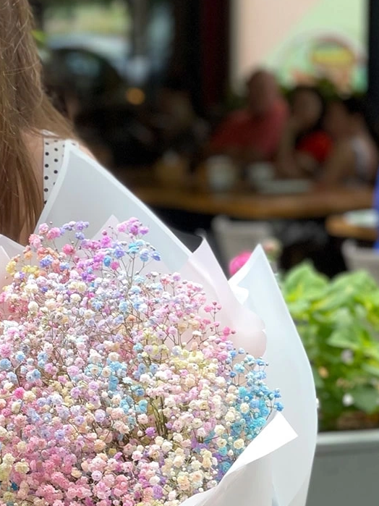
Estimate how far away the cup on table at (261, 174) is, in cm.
712.5
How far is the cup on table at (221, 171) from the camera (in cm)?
723.0
